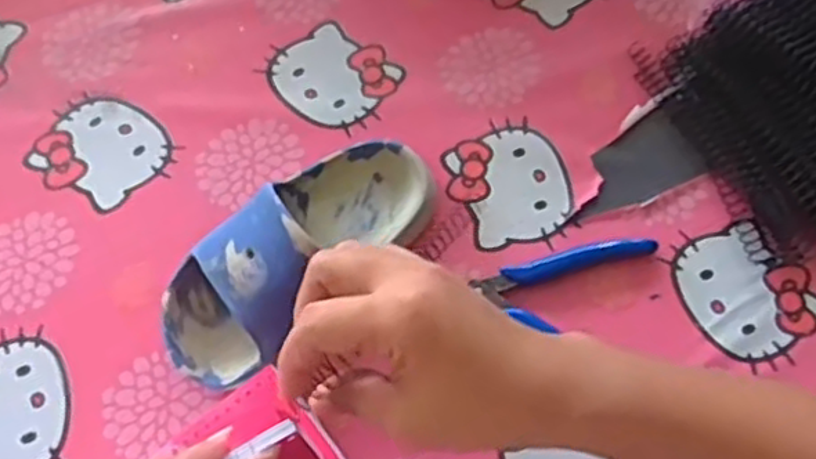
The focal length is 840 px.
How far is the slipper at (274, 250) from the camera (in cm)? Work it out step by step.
Opposite edges: (170, 360), (412, 150)
True size across the view: about 18.3 cm
Size in pixels = sqrt((412 - 170)^2 + (360 - 150)^2) = 320 px
Distance from the camera = focal length * true size / size in pixels = 840 * 18.3 / 320 = 48.0 cm
